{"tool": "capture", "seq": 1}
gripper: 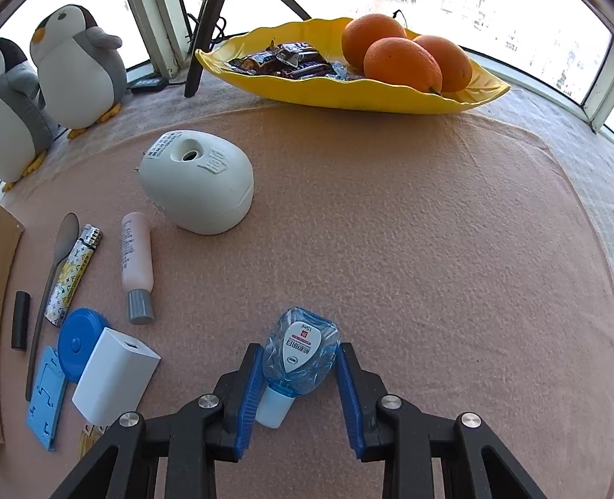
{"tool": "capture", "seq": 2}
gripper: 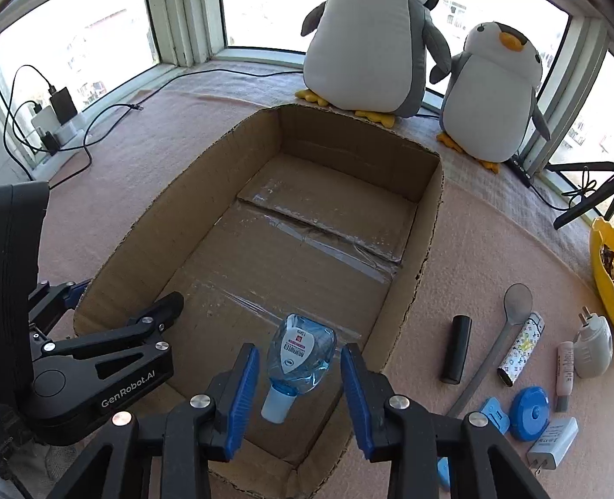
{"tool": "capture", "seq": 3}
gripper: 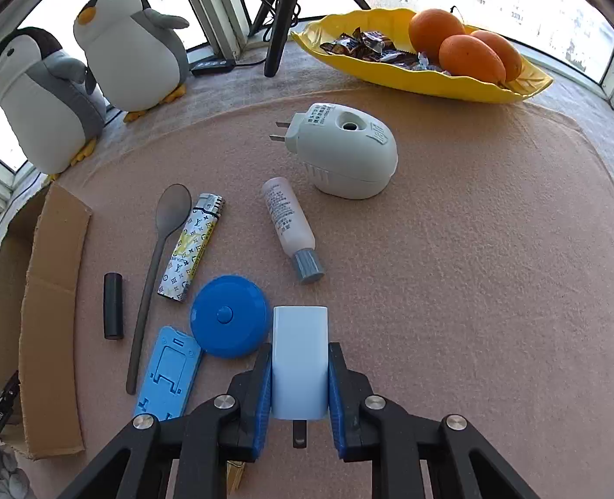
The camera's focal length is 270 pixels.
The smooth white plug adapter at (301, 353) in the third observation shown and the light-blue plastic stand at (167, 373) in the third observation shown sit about 10.5 centimetres from each other.
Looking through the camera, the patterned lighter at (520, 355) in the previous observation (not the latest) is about 16.2 centimetres away.
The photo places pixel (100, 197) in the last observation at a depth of 23.4 centimetres.
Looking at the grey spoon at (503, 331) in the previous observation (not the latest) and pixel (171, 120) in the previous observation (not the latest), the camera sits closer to the grey spoon at (503, 331) in the previous observation (not the latest).
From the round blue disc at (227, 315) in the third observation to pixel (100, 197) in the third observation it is 23.0 centimetres.
